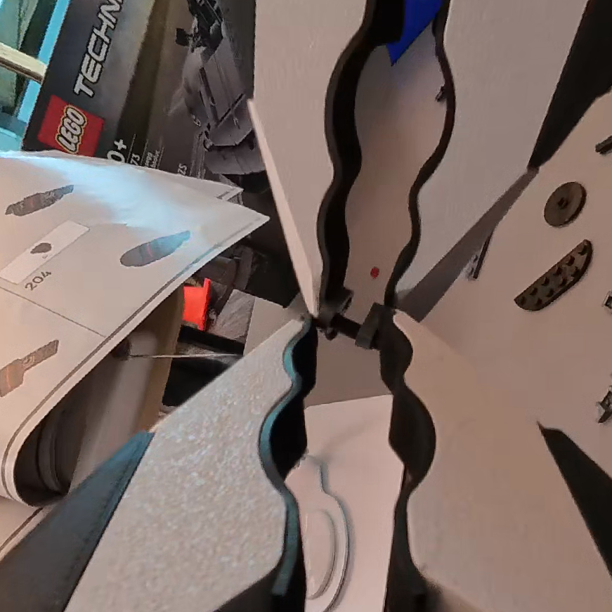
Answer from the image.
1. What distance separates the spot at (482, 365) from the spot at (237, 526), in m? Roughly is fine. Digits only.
0.26
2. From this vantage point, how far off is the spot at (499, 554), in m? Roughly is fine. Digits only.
0.07
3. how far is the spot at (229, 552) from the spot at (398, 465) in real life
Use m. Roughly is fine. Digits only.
0.29
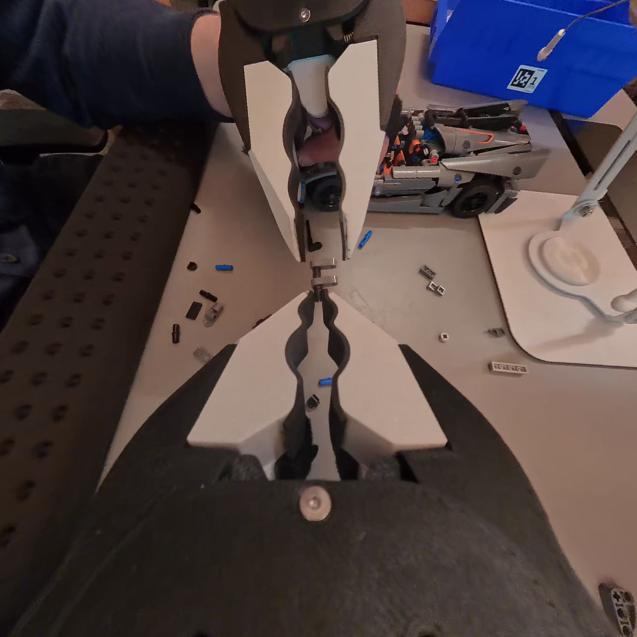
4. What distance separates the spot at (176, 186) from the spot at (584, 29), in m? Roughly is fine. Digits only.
0.55
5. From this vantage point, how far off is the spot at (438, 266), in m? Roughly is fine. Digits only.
0.28
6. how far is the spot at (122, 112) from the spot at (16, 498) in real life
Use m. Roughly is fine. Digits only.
0.36
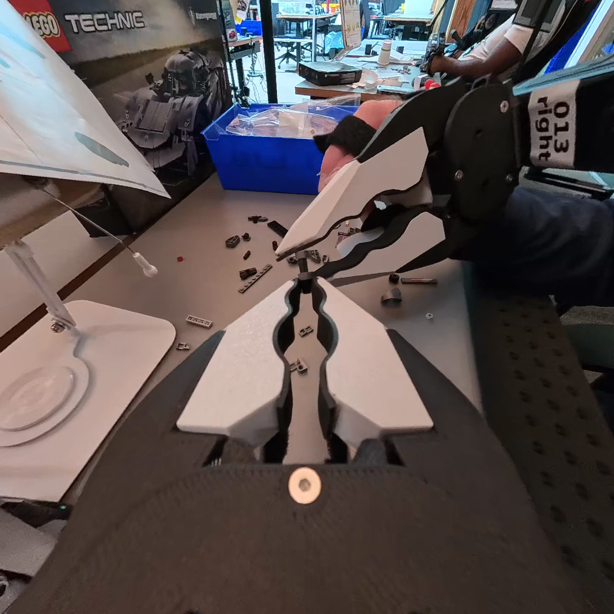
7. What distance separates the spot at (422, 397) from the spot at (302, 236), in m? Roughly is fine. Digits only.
0.10
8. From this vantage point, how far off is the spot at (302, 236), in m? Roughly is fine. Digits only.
0.14
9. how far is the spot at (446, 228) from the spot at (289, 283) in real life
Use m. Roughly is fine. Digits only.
0.11
